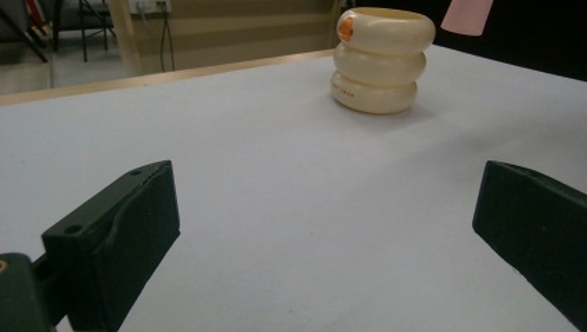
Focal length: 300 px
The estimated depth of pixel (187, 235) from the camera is 18.1 cm.
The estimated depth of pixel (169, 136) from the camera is 27.7 cm.
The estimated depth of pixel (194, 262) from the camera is 16.6 cm.
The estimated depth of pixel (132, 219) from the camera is 6.8 cm.
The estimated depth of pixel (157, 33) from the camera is 136.1 cm.
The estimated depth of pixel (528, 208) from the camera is 7.6 cm.
